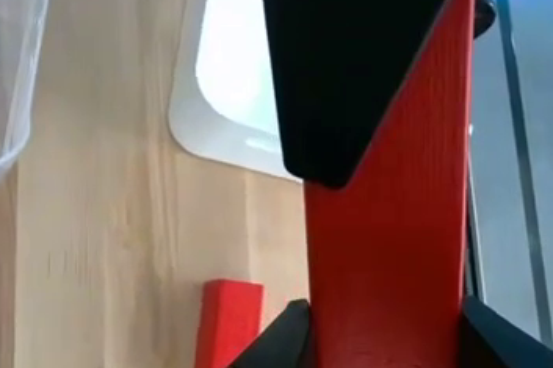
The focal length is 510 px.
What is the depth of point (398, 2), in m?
0.064
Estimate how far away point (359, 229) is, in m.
0.089
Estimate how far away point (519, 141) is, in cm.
203.5
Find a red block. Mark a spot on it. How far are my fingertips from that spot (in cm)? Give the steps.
Where the fingertips would meet: at (381, 321), depth: about 10.9 cm
Red block: at (386, 224), depth: about 8.9 cm
Ahead = object depth - fingertip depth = 8.9 - 10.9 = -2.0 cm
Right of the fingertips: about -0.1 cm
Down from the fingertips: about -2.0 cm
Distance = sqrt(ahead^2 + right^2 + down^2) = sqrt((-2.0)^2 + (-0.1)^2 + (-2.0)^2) = 2.8 cm
